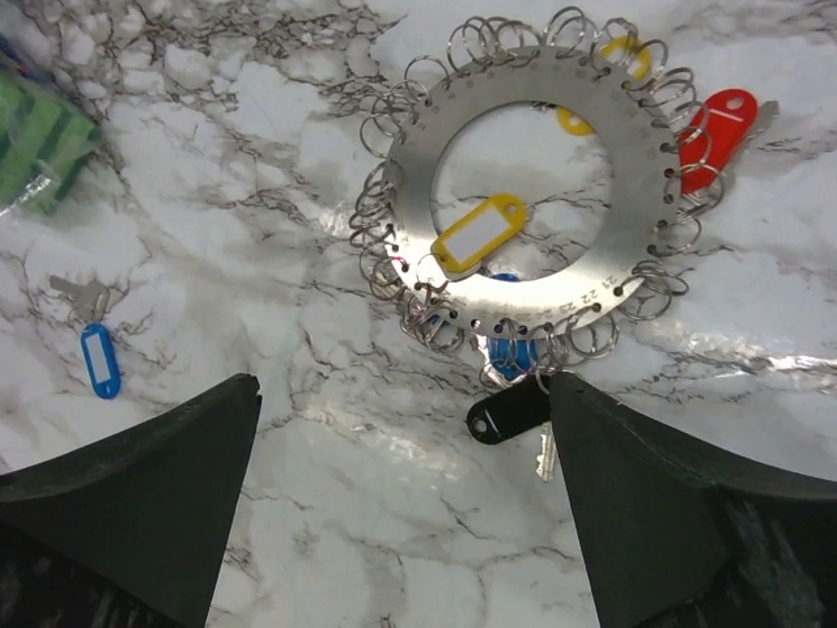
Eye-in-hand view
**Question:** Along the gripper's pointing direction, would the yellow tag at 463,245 lie beyond a 6 centimetres advance? True or false?
**Answer:** true

**Question:** Whether the yellow tag at 463,245 is to the gripper's right. True or false?
**Answer:** true

**Question:** Do you know how far the fingertips are from the red tag at 734,107?
**Answer:** My estimate: 19.0 centimetres.

